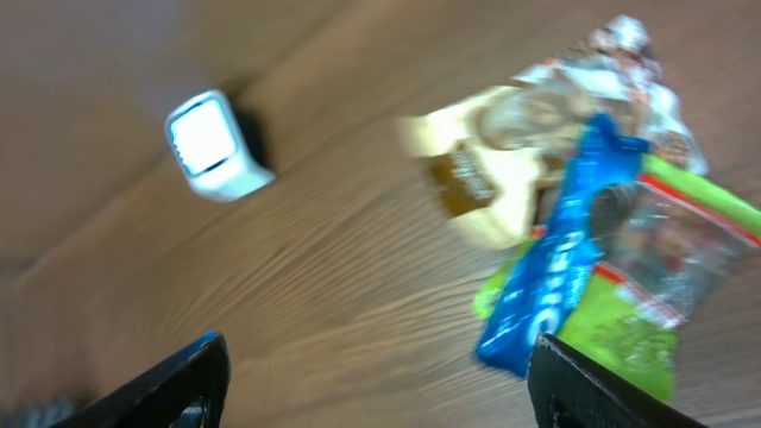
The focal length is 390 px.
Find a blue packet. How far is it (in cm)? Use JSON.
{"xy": [542, 293], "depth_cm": 27.3}
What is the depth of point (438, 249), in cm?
40.7
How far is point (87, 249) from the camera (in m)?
0.76
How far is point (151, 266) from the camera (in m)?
0.65
